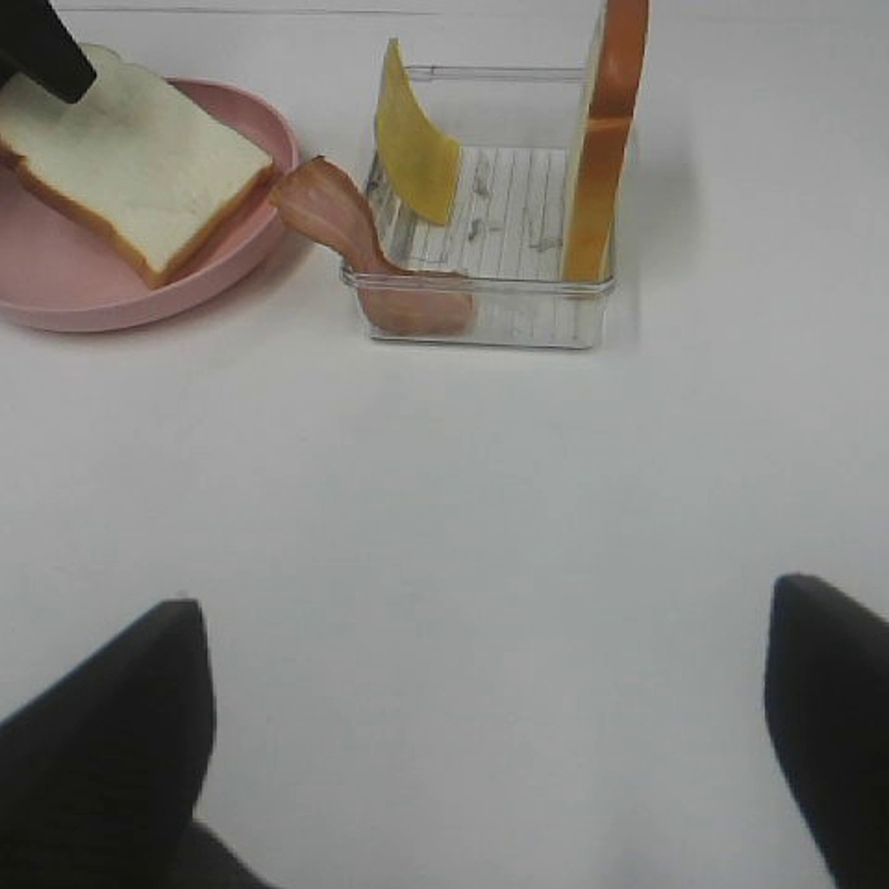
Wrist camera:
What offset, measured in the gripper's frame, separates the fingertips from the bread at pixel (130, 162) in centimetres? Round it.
left by 18, up by 2 and forward by 41
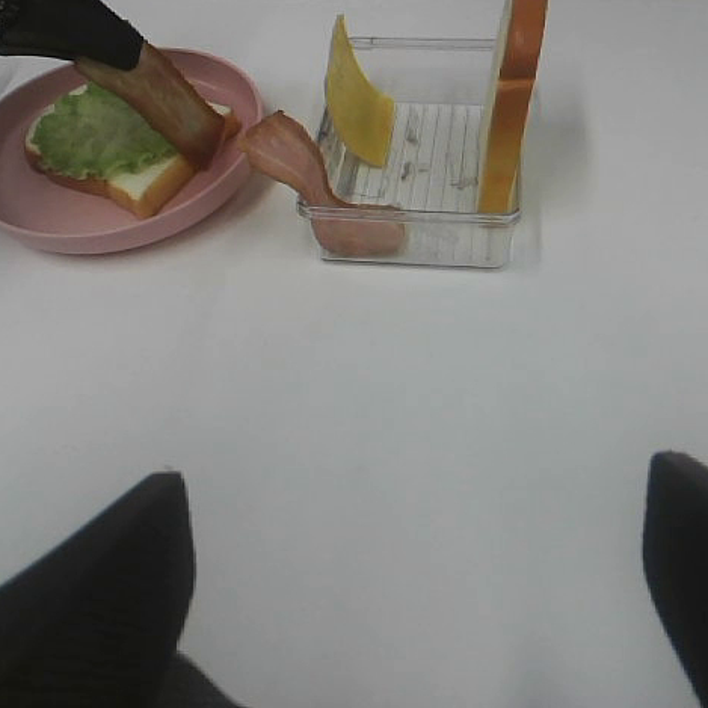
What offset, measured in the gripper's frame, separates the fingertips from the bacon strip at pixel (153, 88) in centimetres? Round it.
left by 15, up by 4 and forward by 40
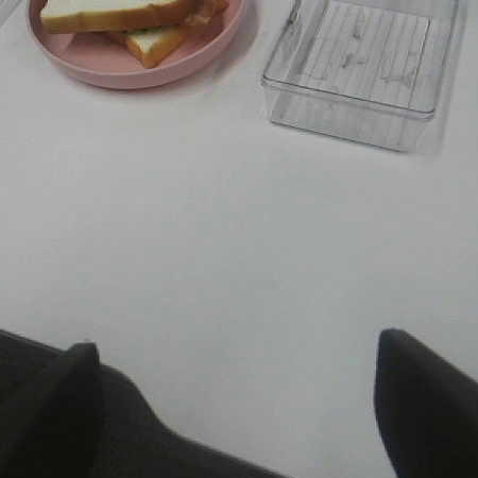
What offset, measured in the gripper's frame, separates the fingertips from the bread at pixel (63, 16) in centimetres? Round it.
left by 13, up by 8 and forward by 39
